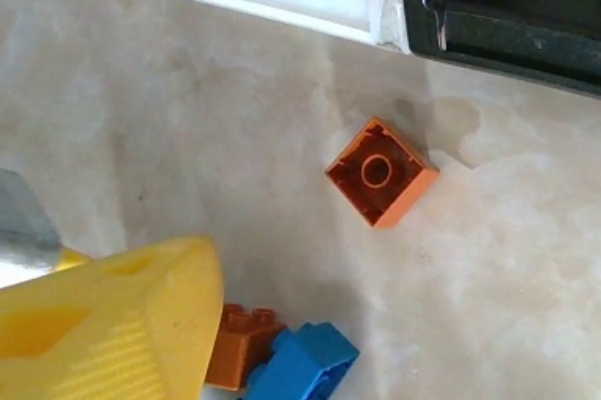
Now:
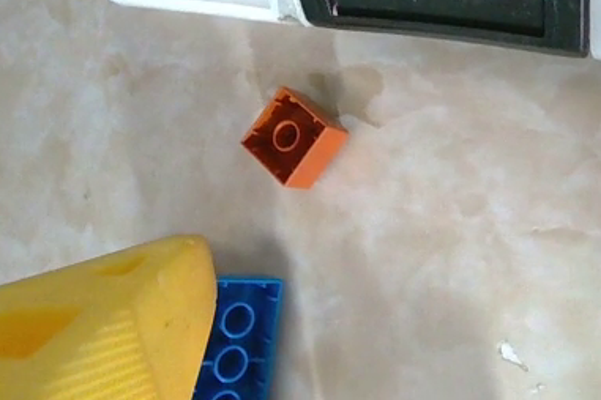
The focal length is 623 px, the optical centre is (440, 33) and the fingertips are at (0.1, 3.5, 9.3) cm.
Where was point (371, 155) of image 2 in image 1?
[462, 197]
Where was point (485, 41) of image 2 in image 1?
out of view
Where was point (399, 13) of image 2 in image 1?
[518, 57]
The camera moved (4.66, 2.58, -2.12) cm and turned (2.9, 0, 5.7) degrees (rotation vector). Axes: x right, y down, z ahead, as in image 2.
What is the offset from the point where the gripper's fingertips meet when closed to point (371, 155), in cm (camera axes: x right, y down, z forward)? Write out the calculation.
Same point in image 1: (462, 197)
Lens distortion: small
Corrected for the turn = (462, 197) rotated by (-2.9, 0, -5.7) degrees = (480, 228)
Parallax in x = 480 - 371 = 109 px
Pixels from centre = 480 - 440 = 40 px
Depth = (focal length × move right - pixels from centre × move ahead) / parallax = (623 × 4.66 - 40 × (-2.12)) / 109 = (2903.18 - (-84.8)) / 109 = 2987.98 / 109 = 27.4 cm
Right of the camera = (x - centre x) × depth / focal length = (371 - 440) × 27.4 / 623 = -3.0 cm
Down from the camera = (y - centre y) × depth / focal length = (155 - 33) × 27.4 / 623 = 5.4 cm
From the fingertips = (right, down, depth) - fingertips = (-3.0, 5.4, 27.4) - (0.1, 3.5, 9.3) = (-3.1, 1.9, 18.1) cm
If I closed now, would that point be between the fingertips? no
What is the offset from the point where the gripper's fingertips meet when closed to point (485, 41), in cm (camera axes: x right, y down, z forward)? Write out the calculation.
Same point in image 1: out of view, so can't triangulate
Estimated depth ≈ 24.0 cm
Right of the camera = (x - centre x) × depth / focal length = (485 - 440) × 24.0 / 623 = 1.7 cm
Down from the camera = (y - centre y) × depth / focal length = (41 - 33) × 24.0 / 623 = 0.3 cm
From the fingertips = (right, down, depth) - fingertips = (1.7, 0.3, 24.0) - (0.1, 3.5, 9.3) = (1.6, -3.2, 14.7) cm
If I closed now, would that point be between the fingertips? no
